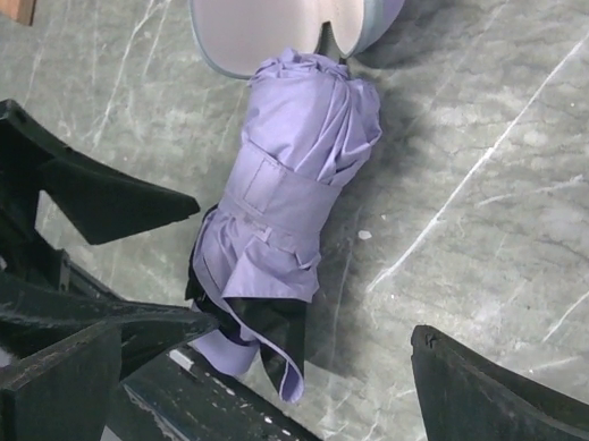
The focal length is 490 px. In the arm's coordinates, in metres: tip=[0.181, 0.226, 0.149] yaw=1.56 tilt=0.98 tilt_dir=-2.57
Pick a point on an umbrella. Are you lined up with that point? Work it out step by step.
Umbrella: pixel (309, 130)
Where the gripper would land if lowered straight down: (443, 285)
Error right in the picture ~ -0.045 m
Error up in the picture ~ 0.076 m
Picture right, in the arm's axes = (cos(yaw), sin(yaw)) = (cos(1.56), sin(1.56)) = (0.011, 1.000)
Picture up, in the arm's axes = (-sin(yaw), cos(yaw)) = (-1.000, 0.011)
Move = error right * picture right + error up * picture up = -0.045 * (0.011, 1.000) + 0.076 * (-1.000, 0.011) = (-0.076, -0.044) m
Goal = tip + move = (0.181, 0.226) + (-0.076, -0.044) = (0.105, 0.182) m
Length of the move = sqrt((-0.076)**2 + (-0.044)**2) = 0.088 m
Lined up (within 0.02 m)? 0.088 >= 0.02, so no
